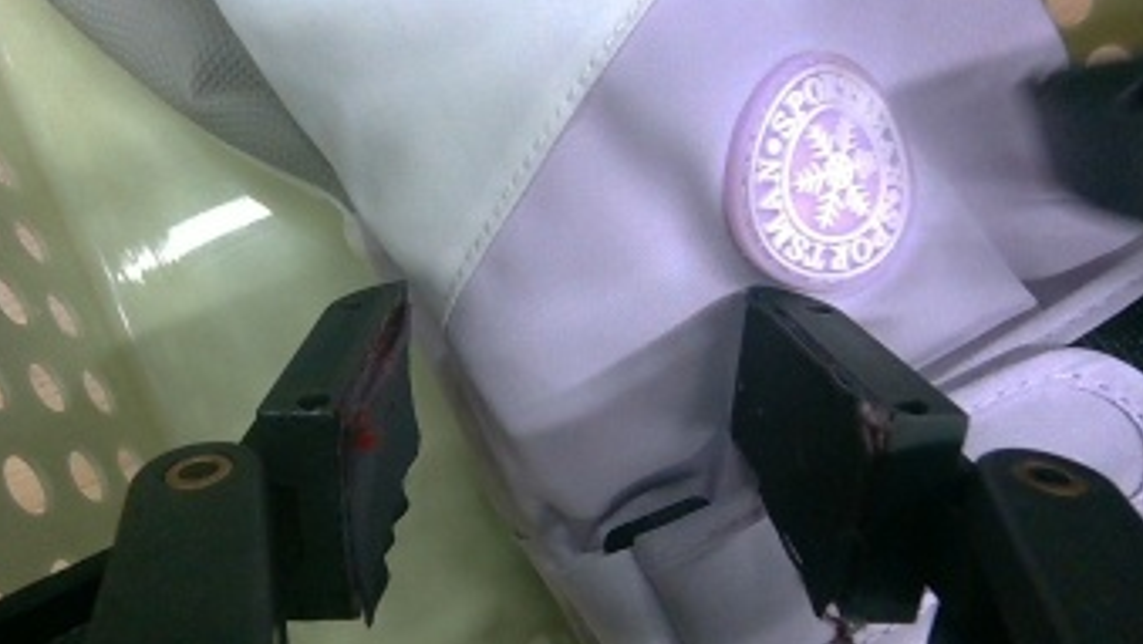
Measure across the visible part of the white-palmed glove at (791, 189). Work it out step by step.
True span ≈ 9.4 cm
Edge pixels: (460, 382), (1054, 36)
Span in pixels = √((1054 − 460)² + (382 − 36)²) = 687 px
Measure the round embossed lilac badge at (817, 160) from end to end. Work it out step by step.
True span ≈ 3.0 cm
Edge pixels: (817, 55), (817, 291)
Span in pixels = 291 − 55 = 236 px
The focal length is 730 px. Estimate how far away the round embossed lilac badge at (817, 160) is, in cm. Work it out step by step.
Distance = focal length × true span ÷ span in pixels = 730 × 3.0 ÷ 236 = 9.3 cm
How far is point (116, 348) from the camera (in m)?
0.142
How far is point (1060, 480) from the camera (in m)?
0.060
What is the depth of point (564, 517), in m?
0.094
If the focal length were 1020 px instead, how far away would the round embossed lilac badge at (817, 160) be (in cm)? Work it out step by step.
Distance = focal length × true span ÷ span in pixels = 1020 × 3.0 ÷ 236 = 13.0 cm
